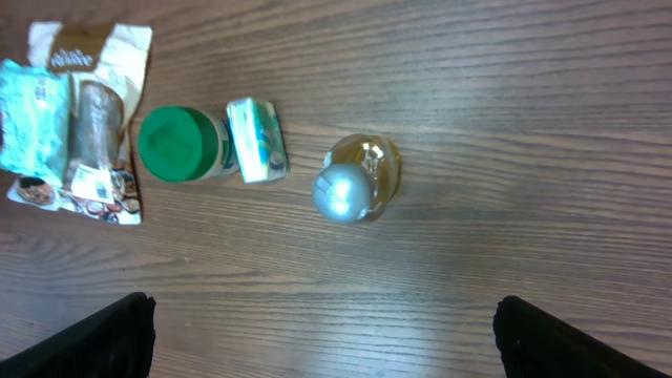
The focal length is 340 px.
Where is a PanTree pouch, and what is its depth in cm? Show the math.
Location: (99, 53)
Edges: (79, 211), (91, 27)
Size in the image = √((91 − 79)² + (211 − 27)²) = 184 px
True size ≈ 21.2 cm
Distance from the camera = focal length × true size ÷ size in the image = 340 × 21.2 ÷ 184 = 39.2 cm
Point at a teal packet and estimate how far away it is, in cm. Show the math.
Location: (34, 89)
Edges: (35, 67), (35, 176)
Size in the image = 176 − 67 = 109 px
True size ≈ 12.1 cm
Distance from the camera = focal length × true size ÷ size in the image = 340 × 12.1 ÷ 109 = 37.7 cm
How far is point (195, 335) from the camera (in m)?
0.408
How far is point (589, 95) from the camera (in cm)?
28.0
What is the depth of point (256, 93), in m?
0.353
